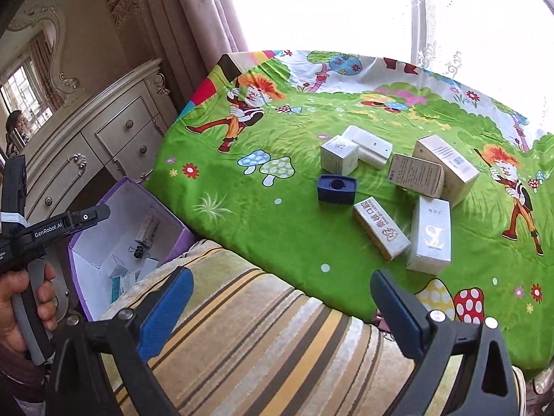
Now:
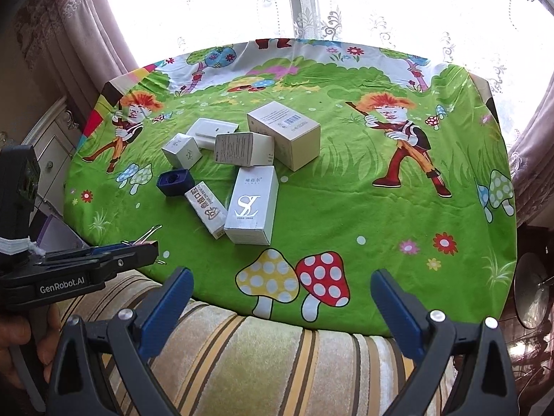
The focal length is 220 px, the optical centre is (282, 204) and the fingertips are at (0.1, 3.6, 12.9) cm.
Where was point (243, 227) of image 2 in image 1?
[434, 257]
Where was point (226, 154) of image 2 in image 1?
[405, 177]
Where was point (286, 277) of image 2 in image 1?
[447, 306]
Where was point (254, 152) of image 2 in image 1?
[438, 184]
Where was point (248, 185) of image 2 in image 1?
[431, 216]
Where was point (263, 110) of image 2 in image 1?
[431, 142]
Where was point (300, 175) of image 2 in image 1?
[455, 213]
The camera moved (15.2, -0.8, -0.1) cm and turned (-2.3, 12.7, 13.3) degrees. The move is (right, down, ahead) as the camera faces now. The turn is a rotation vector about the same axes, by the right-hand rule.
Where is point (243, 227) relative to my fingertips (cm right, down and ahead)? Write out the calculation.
In image 1: (434, 257)
Lens distortion: too large to triangulate
Estimated depth: about 20.6 cm
Right of the camera: about -3.7 cm
Down from the camera: about 2.3 cm
Offset = (right, down, depth) - fingertips = (-3.7, 2.3, 20.6) - (0.1, 3.6, 12.9) = (-3.8, -1.3, 7.7) cm
If I closed now, would that point be between the fingertips? no
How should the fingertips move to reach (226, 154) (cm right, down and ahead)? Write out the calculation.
In image 1: (405, 177)
Lens distortion: too large to triangulate
Estimated depth: about 26.1 cm
Right of the camera: about -7.0 cm
Down from the camera: about -6.1 cm
Offset = (right, down, depth) - fingertips = (-7.0, -6.1, 26.1) - (0.1, 3.6, 12.9) = (-7.1, -9.7, 13.2) cm
If I closed now, would that point be between the fingertips? no
